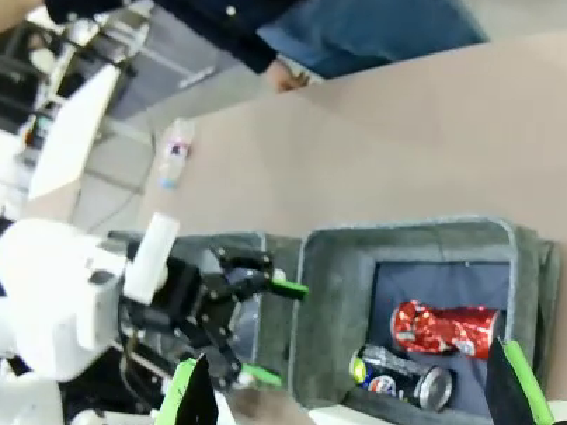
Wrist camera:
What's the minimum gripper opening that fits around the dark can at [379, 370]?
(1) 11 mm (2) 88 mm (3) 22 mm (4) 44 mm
4
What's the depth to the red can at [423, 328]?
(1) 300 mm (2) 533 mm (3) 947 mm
2
